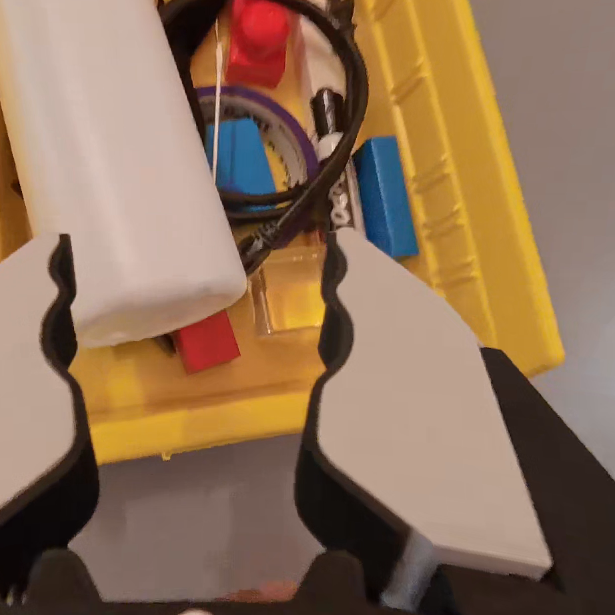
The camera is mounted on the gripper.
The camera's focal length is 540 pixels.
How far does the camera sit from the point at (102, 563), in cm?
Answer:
Around 24.6 cm.
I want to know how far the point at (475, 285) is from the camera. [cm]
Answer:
Around 24.3 cm.
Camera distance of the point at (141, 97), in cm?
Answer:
Around 17.7 cm.
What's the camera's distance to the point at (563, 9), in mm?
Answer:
Around 386 mm.
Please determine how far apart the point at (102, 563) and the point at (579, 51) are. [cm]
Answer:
Around 41.8 cm.
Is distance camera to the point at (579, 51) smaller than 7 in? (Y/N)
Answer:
N.
